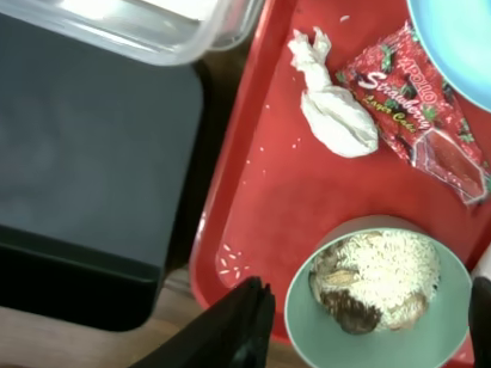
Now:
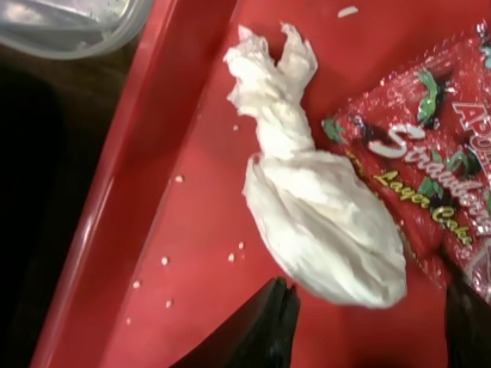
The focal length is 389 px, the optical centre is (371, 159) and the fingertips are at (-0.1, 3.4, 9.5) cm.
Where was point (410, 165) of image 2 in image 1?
[380, 92]
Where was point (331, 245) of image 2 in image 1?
[342, 127]
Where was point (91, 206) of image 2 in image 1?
[233, 118]
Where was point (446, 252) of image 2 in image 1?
[401, 137]
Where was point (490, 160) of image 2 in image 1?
[421, 88]
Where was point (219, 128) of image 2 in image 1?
[284, 79]
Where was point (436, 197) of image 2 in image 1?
[394, 108]
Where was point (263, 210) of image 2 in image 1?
[310, 113]
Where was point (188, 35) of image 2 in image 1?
[270, 36]
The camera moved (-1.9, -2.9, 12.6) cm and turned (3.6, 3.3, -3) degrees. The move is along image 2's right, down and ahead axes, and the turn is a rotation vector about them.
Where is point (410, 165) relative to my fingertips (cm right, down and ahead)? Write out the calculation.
Same point in image 1: (380, 92)
Lens distortion: small
Without the rotation = (380, 92) rotated by (-3.6, -3.3, 3) degrees = (360, 117)
Parallax in x = 360 - 410 = -50 px
Pixels from centre = 360 - 371 = -11 px
Depth = (focal length · move right - pixels from centre · move ahead) / parallax = (389 · (-1.9) - (-11) · 12.6) / (-50) = (-739.1 - (-138.6)) / (-50) = -600.5 / (-50) = 12.0 cm
Right of the camera = (x - centre x) · depth / focal length = (410 - 371) · 12.0 / 389 = 1.2 cm
Down from the camera = (y - centre y) · depth / focal length = (165 - 159) · 12.0 / 389 = 0.2 cm
Offset = (right, down, depth) - fingertips = (1.2, 0.2, 12.0) - (-0.1, 3.4, 9.5) = (1.3, -3.2, 2.5) cm
Would the fingertips close on that exact spot? no
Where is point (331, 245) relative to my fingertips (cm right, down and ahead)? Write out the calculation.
Same point in image 1: (342, 127)
Lens distortion: small
Without the rotation = (342, 127) rotated by (-3.6, -3.3, 3) degrees = (321, 149)
Parallax in y = 149 - 245 = -96 px
Pixels from centre = 149 - 159 = -10 px
Depth = (focal length · move down - pixels from centre · move ahead) / parallax = (389 · (-2.9) - (-10) · 12.6) / (-96) = (-1128.1 - (-126)) / (-96) = -1002.1 / (-96) = 10.4 cm
Right of the camera = (x - centre x) · depth / focal length = (331 - 371) · 10.4 / 389 = -1.1 cm
Down from the camera = (y - centre y) · depth / focal length = (245 - 159) · 10.4 / 389 = 2.3 cm
Offset = (right, down, depth) - fingertips = (-1.1, 2.3, 10.4) - (-0.1, 3.4, 9.5) = (-1.0, -1.1, 0.9) cm
Would the fingertips close on that exact spot? maybe
